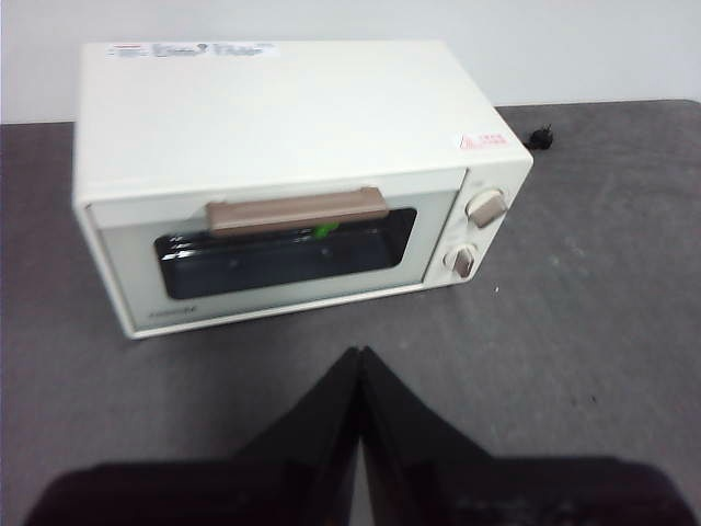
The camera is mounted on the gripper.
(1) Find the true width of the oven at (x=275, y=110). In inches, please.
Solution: Around 13.9 in.
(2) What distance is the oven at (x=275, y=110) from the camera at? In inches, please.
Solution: Around 16.4 in.
